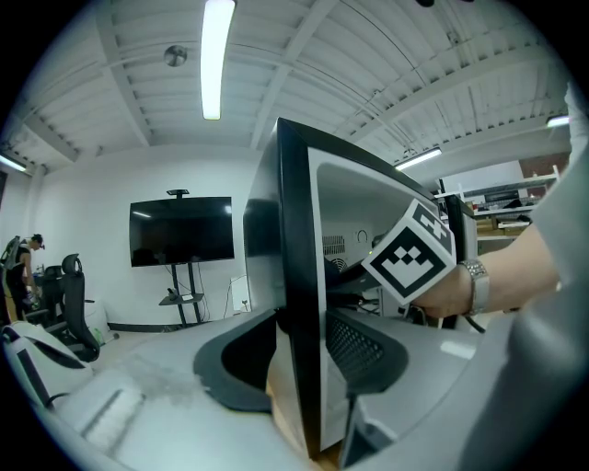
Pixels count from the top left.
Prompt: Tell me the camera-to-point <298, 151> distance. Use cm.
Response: 8 cm.

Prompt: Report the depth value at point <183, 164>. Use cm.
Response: 154 cm.

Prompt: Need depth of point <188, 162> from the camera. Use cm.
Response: 157 cm.

